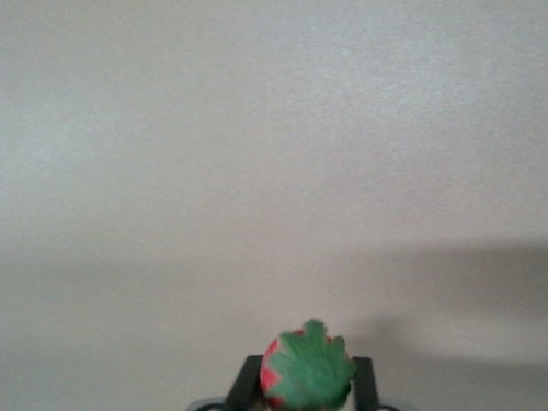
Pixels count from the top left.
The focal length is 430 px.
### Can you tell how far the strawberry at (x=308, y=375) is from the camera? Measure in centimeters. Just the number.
13.5

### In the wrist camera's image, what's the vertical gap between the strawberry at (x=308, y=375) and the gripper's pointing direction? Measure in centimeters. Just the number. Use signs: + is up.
1.6

